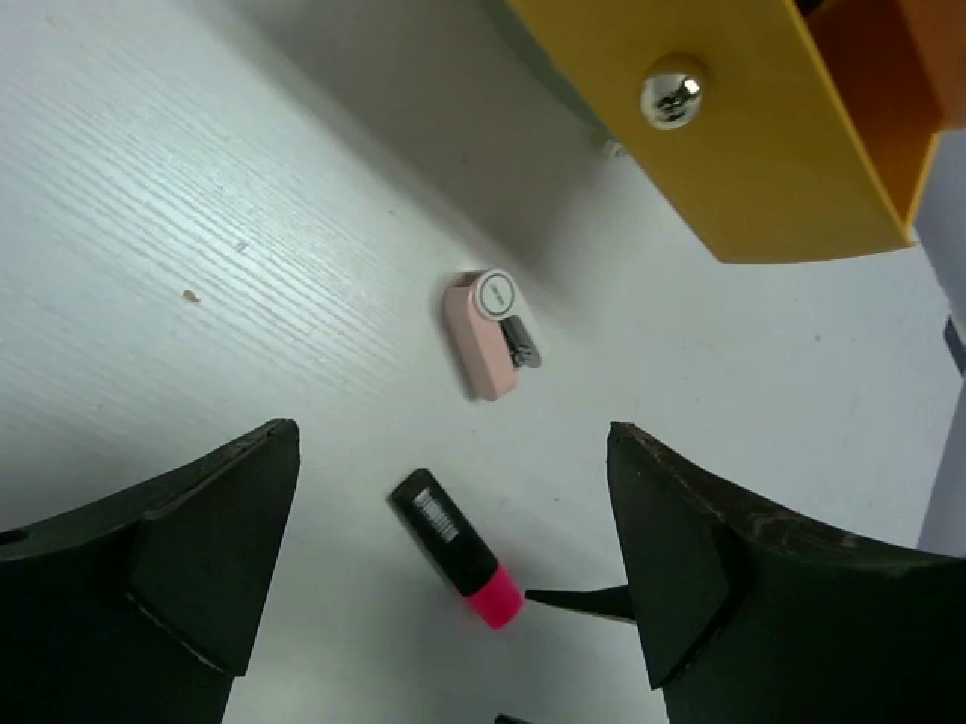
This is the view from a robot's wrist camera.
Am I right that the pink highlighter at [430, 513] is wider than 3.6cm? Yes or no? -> no
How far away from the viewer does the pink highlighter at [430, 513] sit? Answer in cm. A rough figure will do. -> The pink highlighter at [430, 513] is at a depth of 30cm.
